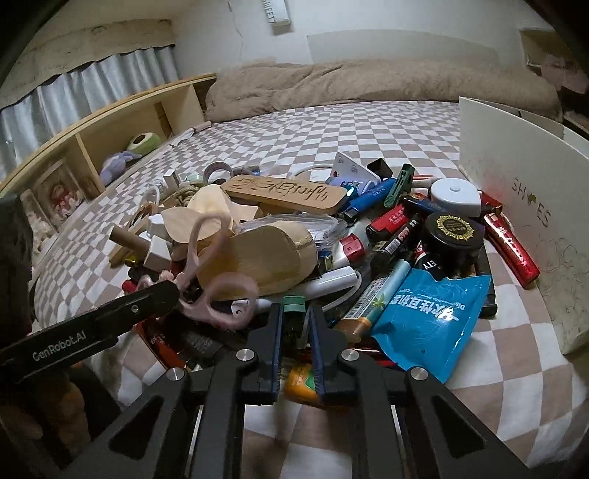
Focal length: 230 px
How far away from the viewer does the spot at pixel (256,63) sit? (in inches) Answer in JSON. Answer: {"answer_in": 33.6}
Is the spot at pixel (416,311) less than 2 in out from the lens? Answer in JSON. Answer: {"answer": false}
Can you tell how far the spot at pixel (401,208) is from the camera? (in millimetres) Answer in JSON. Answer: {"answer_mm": 190}
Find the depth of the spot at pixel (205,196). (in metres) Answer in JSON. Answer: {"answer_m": 0.207}
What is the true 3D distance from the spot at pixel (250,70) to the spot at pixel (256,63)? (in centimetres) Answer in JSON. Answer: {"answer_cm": 7.6}
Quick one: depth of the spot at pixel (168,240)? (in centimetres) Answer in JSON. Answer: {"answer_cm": 22.4}
